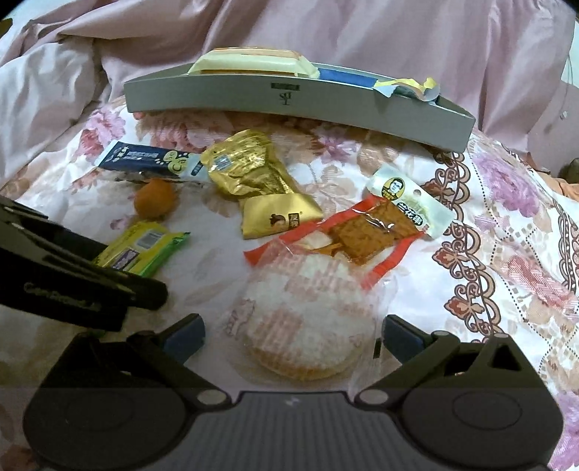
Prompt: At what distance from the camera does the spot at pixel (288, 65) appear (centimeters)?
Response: Approximately 22.1 centimeters.

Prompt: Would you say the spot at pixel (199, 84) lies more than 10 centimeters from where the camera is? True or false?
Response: True.

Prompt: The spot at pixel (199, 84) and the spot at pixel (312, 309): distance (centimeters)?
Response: Approximately 21.0 centimeters.

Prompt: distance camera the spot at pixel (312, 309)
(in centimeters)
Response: Approximately 12.5 centimeters.

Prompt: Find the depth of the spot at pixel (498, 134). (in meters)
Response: Approximately 0.459 meters.

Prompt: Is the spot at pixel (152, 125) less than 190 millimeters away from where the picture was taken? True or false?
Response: False.

